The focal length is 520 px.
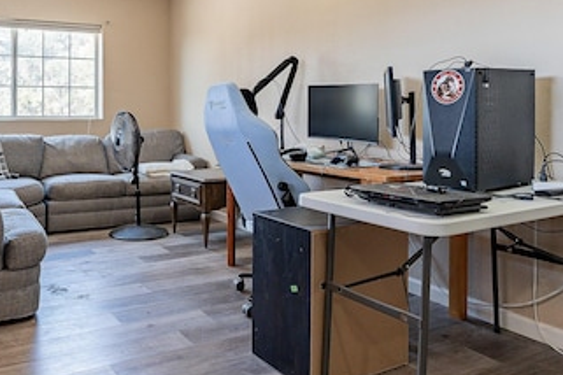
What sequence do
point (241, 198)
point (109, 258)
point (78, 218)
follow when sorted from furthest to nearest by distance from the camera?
1. point (78, 218)
2. point (109, 258)
3. point (241, 198)

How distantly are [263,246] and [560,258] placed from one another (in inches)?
50.4

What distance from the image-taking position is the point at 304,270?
7.13 feet

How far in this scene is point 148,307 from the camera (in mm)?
2916

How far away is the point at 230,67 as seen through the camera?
4.90 metres

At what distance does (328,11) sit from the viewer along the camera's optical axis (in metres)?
3.76

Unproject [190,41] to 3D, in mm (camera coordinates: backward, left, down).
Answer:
(-5492, 991, -1593)

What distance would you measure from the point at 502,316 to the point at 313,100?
172 centimetres

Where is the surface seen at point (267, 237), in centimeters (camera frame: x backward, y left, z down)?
(-234, 7, 21)

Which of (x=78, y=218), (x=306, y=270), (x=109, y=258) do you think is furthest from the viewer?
(x=78, y=218)

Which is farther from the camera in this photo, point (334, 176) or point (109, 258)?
point (109, 258)

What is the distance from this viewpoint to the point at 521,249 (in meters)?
2.76

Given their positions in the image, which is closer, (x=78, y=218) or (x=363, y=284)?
(x=363, y=284)

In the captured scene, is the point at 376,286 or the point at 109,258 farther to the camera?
the point at 109,258

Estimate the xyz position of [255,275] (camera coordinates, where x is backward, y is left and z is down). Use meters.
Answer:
(-2.41, 0.13, 0.38)

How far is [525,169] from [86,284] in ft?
8.08

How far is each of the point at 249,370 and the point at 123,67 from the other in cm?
421

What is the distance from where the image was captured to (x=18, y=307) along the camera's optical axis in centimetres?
262

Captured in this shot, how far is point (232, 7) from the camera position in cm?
478

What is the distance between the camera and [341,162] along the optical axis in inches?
132

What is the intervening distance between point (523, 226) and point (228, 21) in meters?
3.11

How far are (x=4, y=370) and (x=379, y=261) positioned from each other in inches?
64.9

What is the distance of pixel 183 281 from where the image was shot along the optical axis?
337cm
